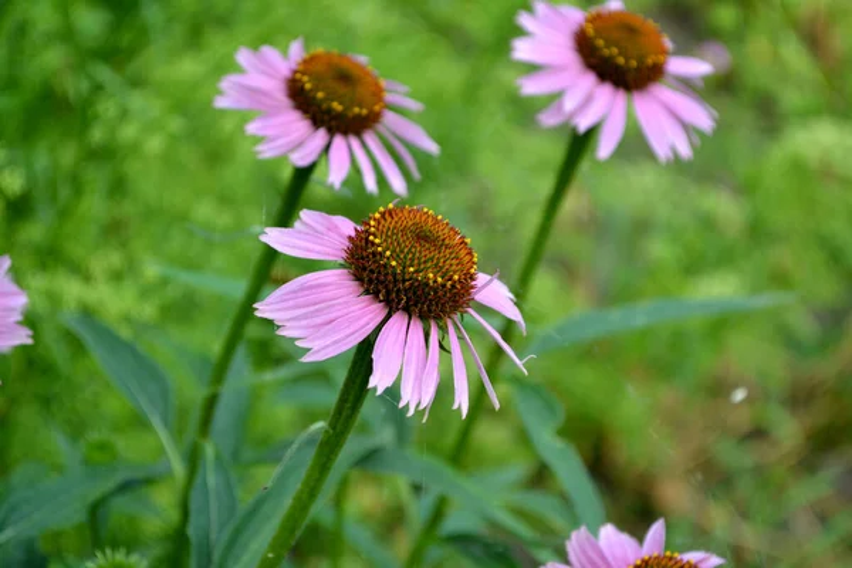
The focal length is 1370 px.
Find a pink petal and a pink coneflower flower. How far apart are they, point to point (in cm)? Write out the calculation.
Pink petal: at (457, 369), depth ~ 32.8 cm
Pink coneflower flower: at (392, 296), depth ~ 33.1 cm
Gap in the image plane ~ 2.4 cm
Depth gap = 33.1 - 32.8 = 0.3 cm
Distance = sqrt(gap in the image plane**2 + depth gap**2) = sqrt(2.4**2 + 0.3**2) = 2.4 cm
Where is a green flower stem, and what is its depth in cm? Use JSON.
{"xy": [237, 335], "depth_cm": 41.7}
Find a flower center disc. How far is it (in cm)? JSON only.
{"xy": [413, 261], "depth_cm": 33.2}
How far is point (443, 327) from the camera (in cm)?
33.8
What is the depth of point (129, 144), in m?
0.600
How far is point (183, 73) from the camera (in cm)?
65.5
